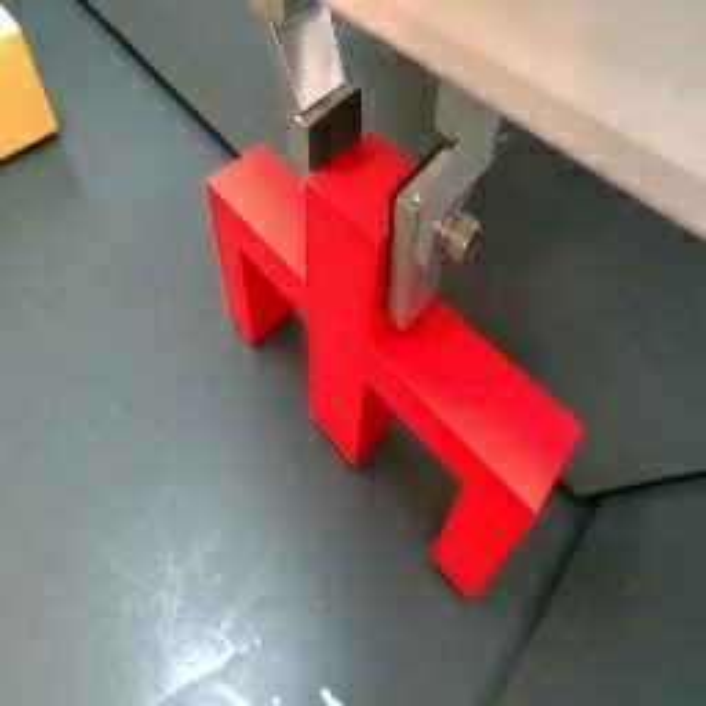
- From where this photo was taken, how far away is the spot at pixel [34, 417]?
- It's roughly 200 mm from the lens.
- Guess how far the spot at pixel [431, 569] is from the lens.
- It's roughly 184 mm from the lens.
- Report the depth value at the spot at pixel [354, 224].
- 123 mm.
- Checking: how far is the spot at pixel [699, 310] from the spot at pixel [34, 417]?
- Just about 293 mm.
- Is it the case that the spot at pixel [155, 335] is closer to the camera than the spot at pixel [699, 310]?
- nope
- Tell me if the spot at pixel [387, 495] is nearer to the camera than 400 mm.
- yep
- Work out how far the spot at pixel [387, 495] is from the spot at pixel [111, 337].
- roughly 154 mm
